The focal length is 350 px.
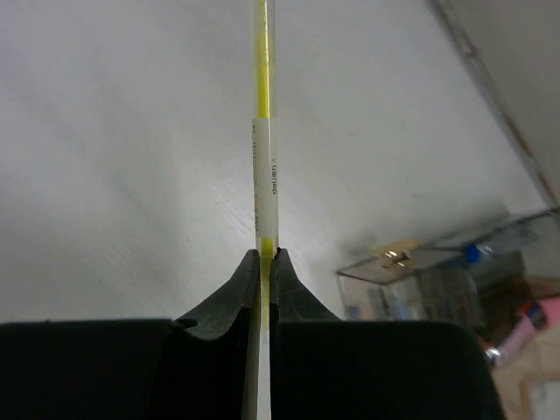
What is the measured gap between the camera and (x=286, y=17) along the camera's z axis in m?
0.288

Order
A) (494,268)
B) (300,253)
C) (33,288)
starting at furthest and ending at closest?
(494,268)
(300,253)
(33,288)

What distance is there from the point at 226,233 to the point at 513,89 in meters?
0.361

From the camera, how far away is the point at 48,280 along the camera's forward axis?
217 mm

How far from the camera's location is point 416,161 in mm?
336

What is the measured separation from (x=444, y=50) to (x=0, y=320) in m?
0.441

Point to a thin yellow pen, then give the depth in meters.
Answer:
[263,175], 0.120 meters

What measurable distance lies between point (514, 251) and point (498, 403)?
0.415 metres

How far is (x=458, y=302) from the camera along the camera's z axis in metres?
0.279

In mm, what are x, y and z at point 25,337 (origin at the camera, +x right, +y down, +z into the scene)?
(-25, 12, 33)

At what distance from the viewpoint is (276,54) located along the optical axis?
0.284m

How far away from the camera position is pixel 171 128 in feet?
0.818

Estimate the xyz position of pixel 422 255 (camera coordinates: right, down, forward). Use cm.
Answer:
(11.6, 3.5, 28.5)

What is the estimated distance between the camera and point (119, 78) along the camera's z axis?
237 millimetres

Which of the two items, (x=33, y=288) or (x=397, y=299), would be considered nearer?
(x=33, y=288)

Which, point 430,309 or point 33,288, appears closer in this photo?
point 33,288

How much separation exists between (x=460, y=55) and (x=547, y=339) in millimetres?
323

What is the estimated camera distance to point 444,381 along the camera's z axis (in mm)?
30
